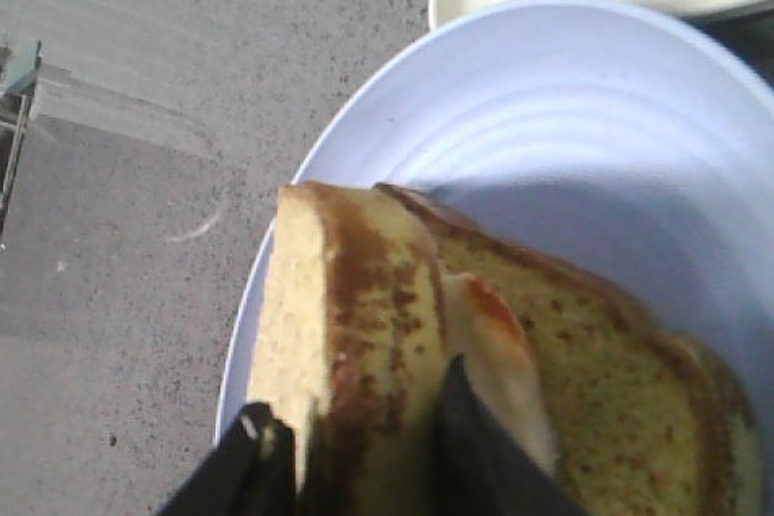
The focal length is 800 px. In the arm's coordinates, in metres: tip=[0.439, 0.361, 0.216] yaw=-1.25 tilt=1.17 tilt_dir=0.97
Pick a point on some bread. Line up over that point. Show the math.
Bread: pixel (649, 413)
Spot straight below the gripper: (653, 495)
Offset right in the picture ≈ 0.002 m
Offset up in the picture ≈ 0.015 m
Picture right, in the arm's axes = (cos(yaw), sin(yaw)) = (cos(-1.25), sin(-1.25)) = (0.315, -0.949)
Picture up, in the arm's axes = (-sin(yaw), cos(yaw)) = (0.949, 0.315)
Move = offset right · picture right + offset up · picture up = 0.002 · (0.315, -0.949) + 0.015 · (0.949, 0.315) = (0.015, 0.003) m
Target = tip + move = (0.439, 0.361) + (0.015, 0.003) = (0.454, 0.364) m
Distance to move = √(0.015² + 0.003²) = 0.015 m
Already lined up (within 0.02 m)? 0.015 < 0.02, so yes
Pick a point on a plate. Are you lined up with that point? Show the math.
Plate: pixel (598, 131)
Spot straight below the gripper: (653, 495)
Offset right in the picture ≈ -0.007 m
Offset up in the picture ≈ 0.090 m
Picture right, in the arm's axes = (cos(yaw), sin(yaw)) = (cos(-1.25), sin(-1.25)) = (0.315, -0.949)
Picture up, in the arm's axes = (-sin(yaw), cos(yaw)) = (0.949, 0.315)
Move = offset right · picture right + offset up · picture up = -0.007 · (0.315, -0.949) + 0.090 · (0.949, 0.315) = (0.083, 0.035) m
Target = tip + move = (0.439, 0.361) + (0.083, 0.035) = (0.522, 0.396) m
Distance to move = √(0.083² + 0.035²) = 0.090 m
Lined up (within 0.02 m)? 0.090 ≥ 0.02, so no
